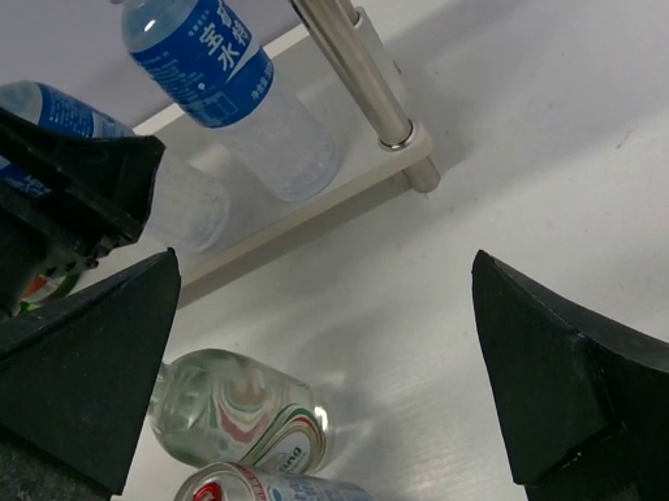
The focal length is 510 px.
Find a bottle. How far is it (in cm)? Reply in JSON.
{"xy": [184, 37], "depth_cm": 27.4}
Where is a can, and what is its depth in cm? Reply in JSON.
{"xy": [228, 489], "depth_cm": 22.7}
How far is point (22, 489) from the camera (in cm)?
8.1
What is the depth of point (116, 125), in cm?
34.8
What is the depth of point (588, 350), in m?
0.08
